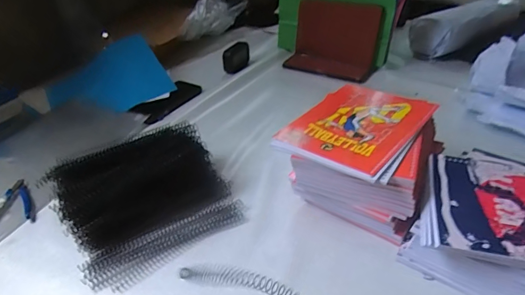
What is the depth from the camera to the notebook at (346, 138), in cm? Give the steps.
Opposite edges: (273, 143), (438, 106)
Actual span across the view ≈ 23.2 cm
Span in the image = √((438 − 273)² + (143 − 106)²) = 169 px
Focal length ≈ 370 px
Depth = focal length × actual span / span in the image = 370 × 23.2 / 169 = 50.8 cm
